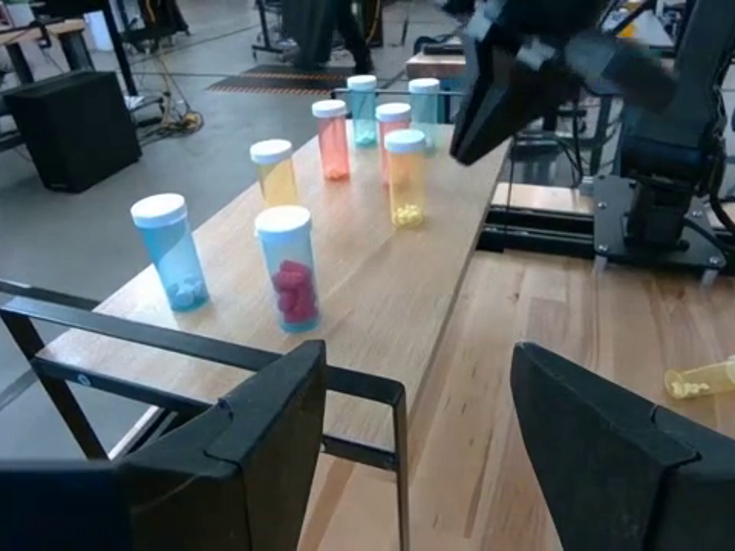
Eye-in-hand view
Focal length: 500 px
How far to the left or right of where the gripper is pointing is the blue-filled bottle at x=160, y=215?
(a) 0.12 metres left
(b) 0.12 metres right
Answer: (a) 0.12 metres left
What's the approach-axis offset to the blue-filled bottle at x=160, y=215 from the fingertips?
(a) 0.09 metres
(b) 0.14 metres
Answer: (b) 0.14 metres
